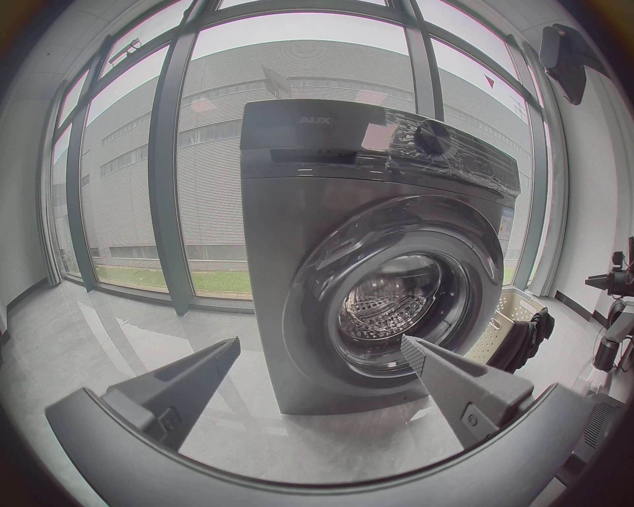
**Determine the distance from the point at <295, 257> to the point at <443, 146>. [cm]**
29.7 centimeters

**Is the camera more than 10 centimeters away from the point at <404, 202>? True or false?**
True

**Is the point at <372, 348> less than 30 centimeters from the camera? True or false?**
False

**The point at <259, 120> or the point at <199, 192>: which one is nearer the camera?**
The point at <259, 120>

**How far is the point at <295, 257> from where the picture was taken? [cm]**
26.4 centimeters

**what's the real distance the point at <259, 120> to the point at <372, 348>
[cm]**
52.7 centimeters

